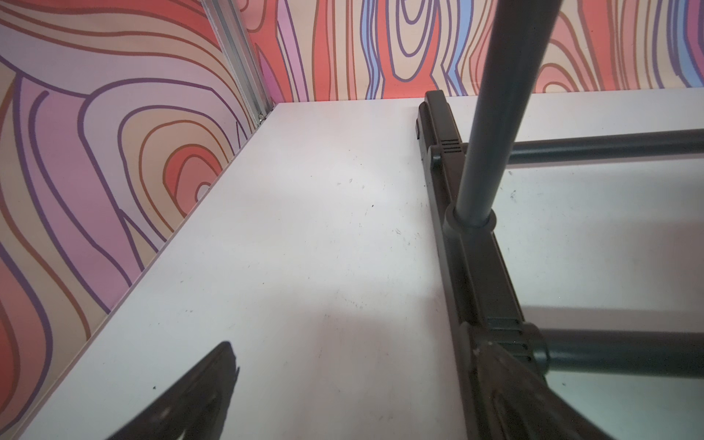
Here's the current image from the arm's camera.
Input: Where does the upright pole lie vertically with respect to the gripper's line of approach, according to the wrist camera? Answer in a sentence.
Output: According to the wrist camera, the upright pole sits relative to the claw's center line at 76 millimetres up.
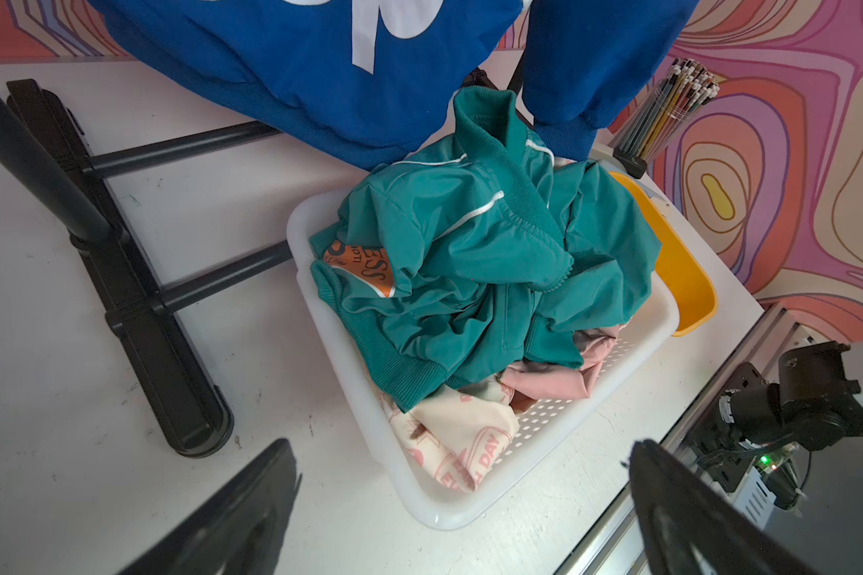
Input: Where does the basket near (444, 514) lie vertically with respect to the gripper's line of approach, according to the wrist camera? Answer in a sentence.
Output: According to the wrist camera, the basket near (444, 514) sits relative to the claw's center line at 139 millimetres down.
